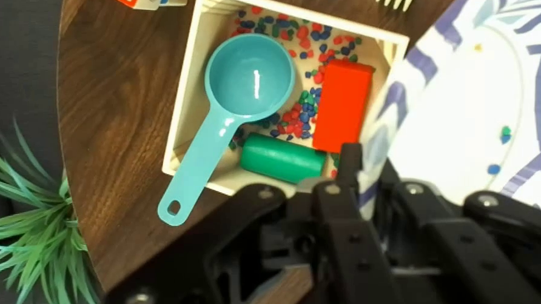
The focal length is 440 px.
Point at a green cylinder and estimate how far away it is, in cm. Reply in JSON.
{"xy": [275, 158], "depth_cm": 32.6}
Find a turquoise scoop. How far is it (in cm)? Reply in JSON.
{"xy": [250, 69], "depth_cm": 31.8}
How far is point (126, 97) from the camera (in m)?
0.378
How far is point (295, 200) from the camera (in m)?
0.126
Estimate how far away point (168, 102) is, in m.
0.369
